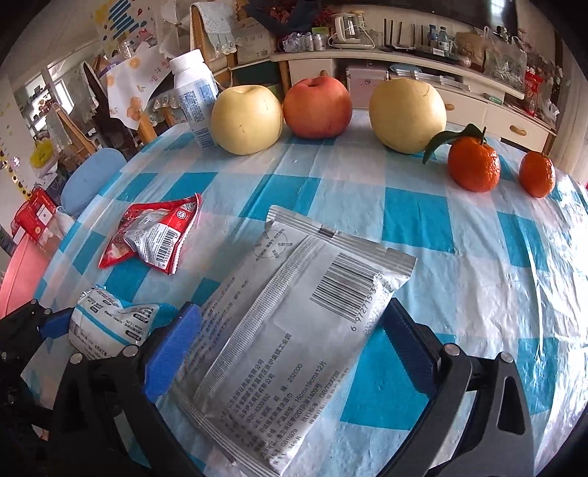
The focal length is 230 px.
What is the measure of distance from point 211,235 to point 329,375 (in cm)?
13.3

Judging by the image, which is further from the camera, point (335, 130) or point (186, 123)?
point (186, 123)

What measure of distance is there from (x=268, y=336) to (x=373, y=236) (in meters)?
0.094

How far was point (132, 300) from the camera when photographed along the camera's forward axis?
0.144 metres

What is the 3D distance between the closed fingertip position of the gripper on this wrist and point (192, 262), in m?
0.082

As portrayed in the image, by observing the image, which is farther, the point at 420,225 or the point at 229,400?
the point at 420,225

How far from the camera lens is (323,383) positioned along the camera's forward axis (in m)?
0.080

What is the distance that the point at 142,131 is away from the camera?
1005 millimetres

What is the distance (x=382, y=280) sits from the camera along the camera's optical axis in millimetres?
103

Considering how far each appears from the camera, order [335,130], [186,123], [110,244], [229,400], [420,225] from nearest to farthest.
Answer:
1. [229,400]
2. [420,225]
3. [110,244]
4. [335,130]
5. [186,123]

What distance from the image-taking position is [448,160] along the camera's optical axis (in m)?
0.161

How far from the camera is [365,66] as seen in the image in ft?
2.809

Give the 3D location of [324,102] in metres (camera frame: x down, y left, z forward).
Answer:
(-0.135, -0.034, 0.190)

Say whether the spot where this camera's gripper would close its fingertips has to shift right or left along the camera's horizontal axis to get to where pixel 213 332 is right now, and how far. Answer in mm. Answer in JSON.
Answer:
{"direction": "left", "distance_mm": 40}

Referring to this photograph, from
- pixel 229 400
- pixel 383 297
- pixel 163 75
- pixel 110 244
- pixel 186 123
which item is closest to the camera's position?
pixel 229 400

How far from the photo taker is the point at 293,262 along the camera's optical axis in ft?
0.381

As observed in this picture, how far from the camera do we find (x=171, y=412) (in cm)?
8.5

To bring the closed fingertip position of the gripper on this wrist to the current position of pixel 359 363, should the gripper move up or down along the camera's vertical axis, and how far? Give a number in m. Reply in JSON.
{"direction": "down", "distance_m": 0.027}

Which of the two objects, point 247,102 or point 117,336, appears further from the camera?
point 247,102

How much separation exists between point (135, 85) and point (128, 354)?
138.9cm

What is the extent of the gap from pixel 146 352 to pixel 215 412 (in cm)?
4.5

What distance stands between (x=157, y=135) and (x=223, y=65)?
0.646m

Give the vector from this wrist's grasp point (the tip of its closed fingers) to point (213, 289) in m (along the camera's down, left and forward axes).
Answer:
(-0.003, 0.052, 0.011)

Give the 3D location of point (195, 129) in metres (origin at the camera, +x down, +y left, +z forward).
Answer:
(-0.137, 0.118, 0.239)

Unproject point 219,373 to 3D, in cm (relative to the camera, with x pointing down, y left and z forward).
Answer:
(6.3, 3.3, 8.8)

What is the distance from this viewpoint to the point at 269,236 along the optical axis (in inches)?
5.17

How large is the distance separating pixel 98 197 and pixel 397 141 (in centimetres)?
42.2
